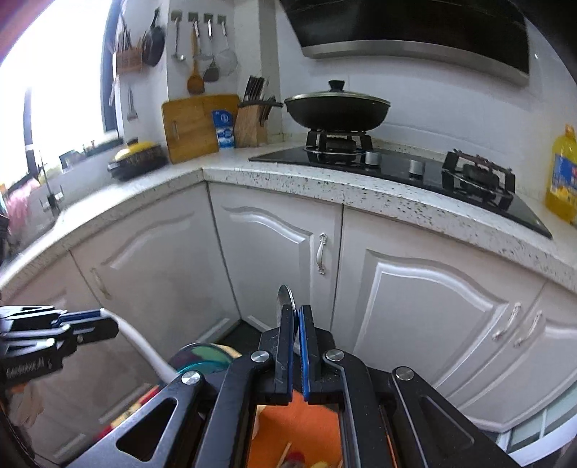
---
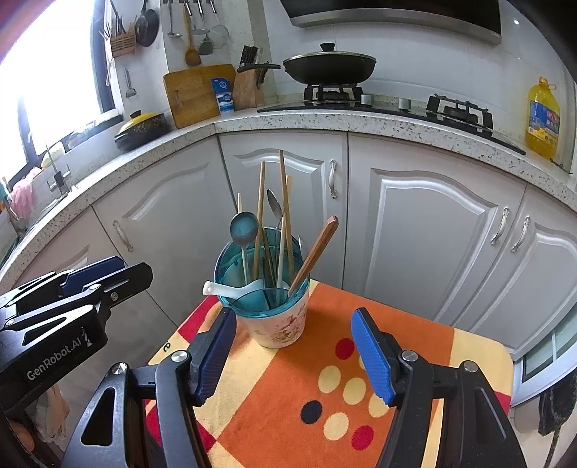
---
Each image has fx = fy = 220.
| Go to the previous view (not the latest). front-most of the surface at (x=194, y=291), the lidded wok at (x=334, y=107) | the lidded wok at (x=334, y=107) |
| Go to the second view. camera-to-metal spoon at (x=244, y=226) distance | 0.28 m |
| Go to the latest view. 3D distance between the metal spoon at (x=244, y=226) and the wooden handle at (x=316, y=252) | 0.11 m |
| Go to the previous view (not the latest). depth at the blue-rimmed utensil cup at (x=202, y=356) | 0.23 m |
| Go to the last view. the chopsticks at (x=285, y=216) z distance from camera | 0.27 m |
